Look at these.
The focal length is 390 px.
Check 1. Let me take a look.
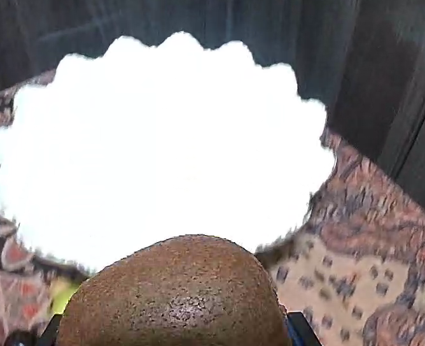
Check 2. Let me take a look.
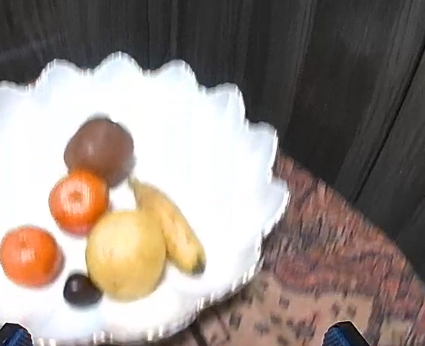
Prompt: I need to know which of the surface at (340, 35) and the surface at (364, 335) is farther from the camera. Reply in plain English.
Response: As for the surface at (340, 35) and the surface at (364, 335), the farther away is the surface at (340, 35).

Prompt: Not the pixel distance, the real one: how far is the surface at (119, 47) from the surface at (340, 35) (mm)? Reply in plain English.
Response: Measured in 3D, the distance from the surface at (119, 47) to the surface at (340, 35) is 352 millimetres.

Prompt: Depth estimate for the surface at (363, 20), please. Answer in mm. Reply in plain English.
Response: The z-distance from the camera to the surface at (363, 20) is 311 millimetres.

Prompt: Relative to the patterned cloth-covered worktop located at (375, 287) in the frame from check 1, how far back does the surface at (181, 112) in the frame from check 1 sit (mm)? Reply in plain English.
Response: Along the optical axis, the surface at (181, 112) in the frame from check 1 lies beyond the patterned cloth-covered worktop located at (375, 287) in the frame from check 1 by 118 millimetres.

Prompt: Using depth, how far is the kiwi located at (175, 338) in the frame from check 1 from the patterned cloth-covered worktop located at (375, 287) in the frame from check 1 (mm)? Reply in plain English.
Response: The direct distance between the kiwi located at (175, 338) in the frame from check 1 and the patterned cloth-covered worktop located at (375, 287) in the frame from check 1 works out to 251 millimetres.

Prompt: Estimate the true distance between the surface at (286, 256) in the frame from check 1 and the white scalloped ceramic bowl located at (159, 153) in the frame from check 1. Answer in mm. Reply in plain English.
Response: Measured in 3D, the distance from the surface at (286, 256) in the frame from check 1 to the white scalloped ceramic bowl located at (159, 153) in the frame from check 1 is 156 millimetres.

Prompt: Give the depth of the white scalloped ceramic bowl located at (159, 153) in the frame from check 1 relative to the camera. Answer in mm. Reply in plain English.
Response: The camera is separated from the white scalloped ceramic bowl located at (159, 153) in the frame from check 1 by 372 millimetres.

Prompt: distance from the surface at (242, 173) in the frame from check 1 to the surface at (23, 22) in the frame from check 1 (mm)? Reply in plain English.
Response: The segment joining the surface at (242, 173) in the frame from check 1 and the surface at (23, 22) in the frame from check 1 has a length of 375 millimetres.

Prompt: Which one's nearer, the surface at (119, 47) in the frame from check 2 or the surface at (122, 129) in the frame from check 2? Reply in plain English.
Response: Of the surface at (119, 47) in the frame from check 2 and the surface at (122, 129) in the frame from check 2, the lower depth value goes to the surface at (122, 129) in the frame from check 2.

